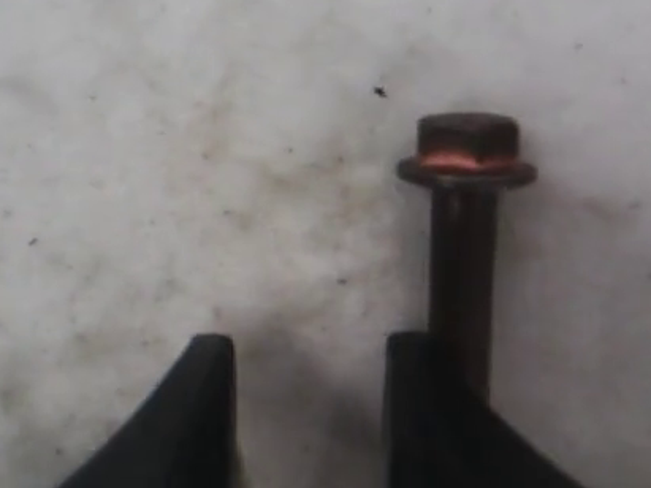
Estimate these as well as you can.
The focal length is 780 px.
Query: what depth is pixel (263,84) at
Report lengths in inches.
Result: Roughly 5.0 inches
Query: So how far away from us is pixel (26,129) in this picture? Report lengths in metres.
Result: Roughly 0.132 metres
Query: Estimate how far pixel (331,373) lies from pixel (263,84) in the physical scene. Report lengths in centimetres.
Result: Roughly 5.0 centimetres
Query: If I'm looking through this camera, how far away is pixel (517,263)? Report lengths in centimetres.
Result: Roughly 12.9 centimetres
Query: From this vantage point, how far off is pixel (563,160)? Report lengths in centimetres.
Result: Roughly 12.6 centimetres
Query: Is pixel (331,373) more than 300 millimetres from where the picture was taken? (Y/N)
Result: N
